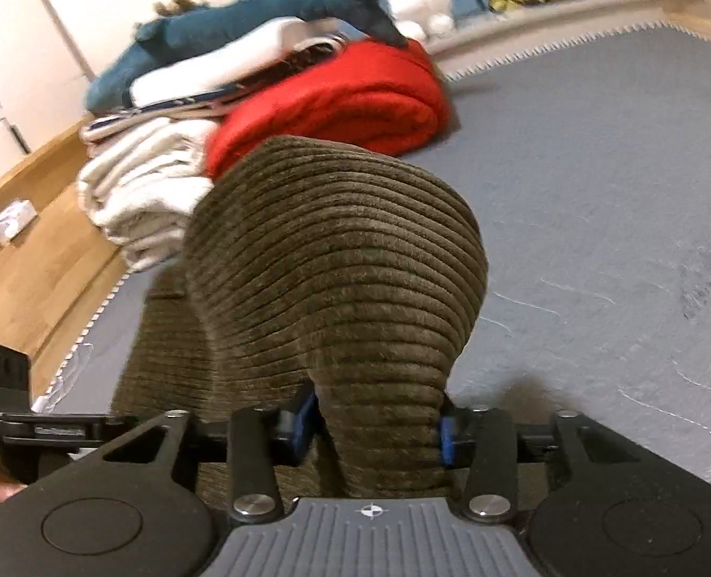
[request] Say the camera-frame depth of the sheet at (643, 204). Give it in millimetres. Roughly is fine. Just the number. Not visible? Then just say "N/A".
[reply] 395
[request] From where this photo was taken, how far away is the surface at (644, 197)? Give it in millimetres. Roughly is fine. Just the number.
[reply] 402
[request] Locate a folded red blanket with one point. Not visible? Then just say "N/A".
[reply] (345, 97)
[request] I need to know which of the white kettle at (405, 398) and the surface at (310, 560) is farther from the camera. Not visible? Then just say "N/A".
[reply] N/A
